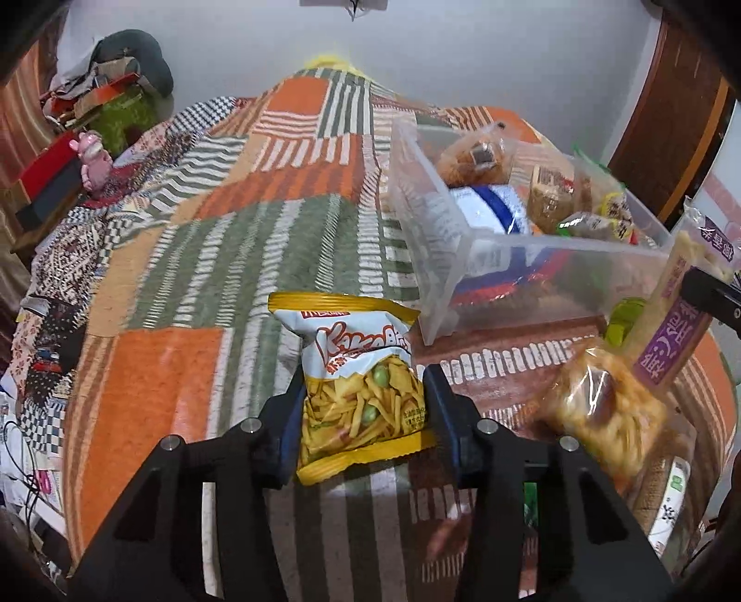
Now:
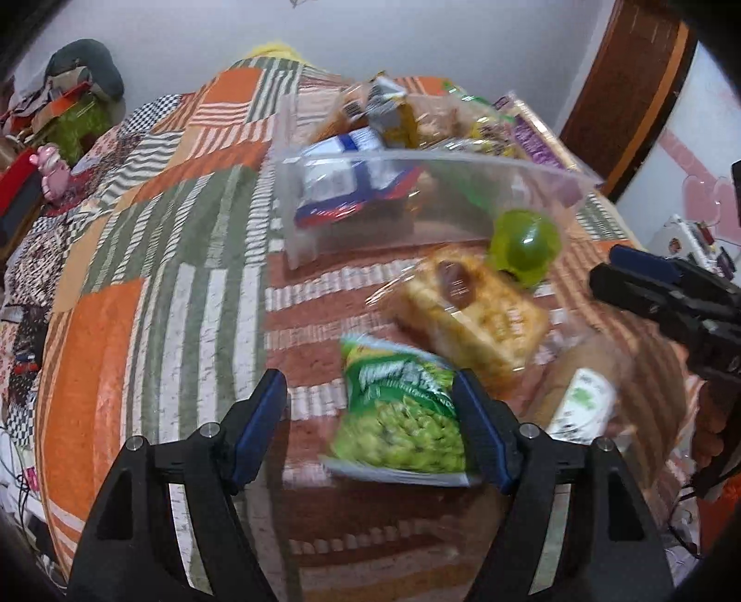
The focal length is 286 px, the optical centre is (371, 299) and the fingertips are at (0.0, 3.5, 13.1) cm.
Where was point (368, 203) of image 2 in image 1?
[519, 283]
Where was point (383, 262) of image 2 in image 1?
[521, 345]
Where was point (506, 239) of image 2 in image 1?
[623, 326]
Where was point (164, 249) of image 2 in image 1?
[252, 296]
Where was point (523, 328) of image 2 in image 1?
[648, 431]
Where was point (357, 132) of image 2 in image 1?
[501, 193]
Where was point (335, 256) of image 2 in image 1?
[472, 334]
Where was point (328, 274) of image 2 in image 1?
[468, 356]
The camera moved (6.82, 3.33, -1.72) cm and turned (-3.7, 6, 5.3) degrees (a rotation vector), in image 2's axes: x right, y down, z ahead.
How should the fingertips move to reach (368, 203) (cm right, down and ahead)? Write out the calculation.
In image 1: (519, 283)
Lens distortion: too large to triangulate
Depth ≈ 15.8 cm
Right of the camera ≈ -0.2 cm
Down from the camera ≈ -5.5 cm
Offset = (right, down, depth) - fingertips = (-0.2, -5.5, 15.8) - (0.0, 3.5, 13.1) = (-0.2, -9.0, 2.7) cm
Is that point where the fingertips would close? no
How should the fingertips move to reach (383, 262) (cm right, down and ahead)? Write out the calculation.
In image 1: (521, 345)
Lens distortion: too large to triangulate
Depth ≈ 18.2 cm
Right of the camera = (x - centre x) * depth / focal length = (383 - 371) * 18.2 / 286 = 0.8 cm
Down from the camera = (y - centre y) * depth / focal length = (262 - 299) * 18.2 / 286 = -2.4 cm
Offset = (right, down, depth) - fingertips = (0.8, -2.4, 18.2) - (0.0, 3.5, 13.1) = (0.8, -5.9, 5.1) cm
Is that point where the fingertips would close? no
